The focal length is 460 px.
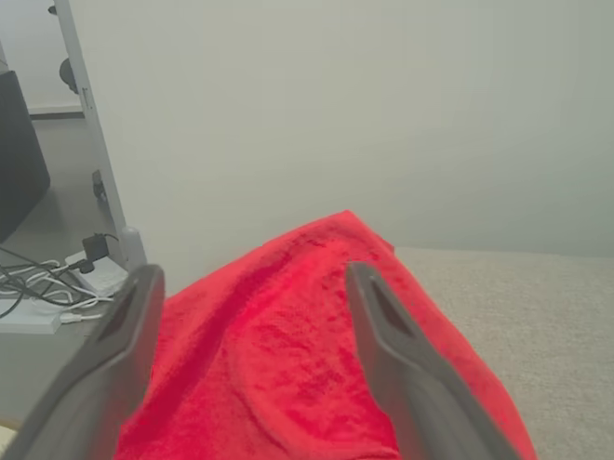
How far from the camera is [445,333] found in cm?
23.9

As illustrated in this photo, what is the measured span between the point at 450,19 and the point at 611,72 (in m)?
0.208

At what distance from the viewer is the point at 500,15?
576 mm

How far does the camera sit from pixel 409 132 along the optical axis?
66.8 cm

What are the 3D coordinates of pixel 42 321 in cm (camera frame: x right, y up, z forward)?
(-57.5, -20.1, 95.6)

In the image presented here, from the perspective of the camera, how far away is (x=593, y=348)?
1.072 ft

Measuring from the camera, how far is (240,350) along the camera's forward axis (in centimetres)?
21.8

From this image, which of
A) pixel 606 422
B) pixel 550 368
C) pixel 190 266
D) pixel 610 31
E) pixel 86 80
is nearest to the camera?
pixel 606 422

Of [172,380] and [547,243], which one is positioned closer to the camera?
[172,380]

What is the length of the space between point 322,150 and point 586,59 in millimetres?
353

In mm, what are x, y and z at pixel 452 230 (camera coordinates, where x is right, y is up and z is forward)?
(223, -2, 735)

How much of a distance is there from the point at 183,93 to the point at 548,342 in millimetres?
576

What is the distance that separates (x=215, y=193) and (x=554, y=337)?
558 mm

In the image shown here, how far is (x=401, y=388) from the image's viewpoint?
2.97 inches

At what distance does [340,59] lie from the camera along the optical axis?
630 mm

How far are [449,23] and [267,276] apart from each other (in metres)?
0.497

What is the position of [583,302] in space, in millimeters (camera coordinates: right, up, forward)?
(214, -56, 377)

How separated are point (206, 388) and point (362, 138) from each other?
52.1 cm

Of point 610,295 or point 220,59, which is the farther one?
point 220,59

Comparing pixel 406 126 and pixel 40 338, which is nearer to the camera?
pixel 406 126

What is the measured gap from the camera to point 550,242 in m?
0.716

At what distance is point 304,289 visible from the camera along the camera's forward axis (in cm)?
23.1

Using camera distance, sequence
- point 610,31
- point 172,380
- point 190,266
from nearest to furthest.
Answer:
point 172,380, point 610,31, point 190,266
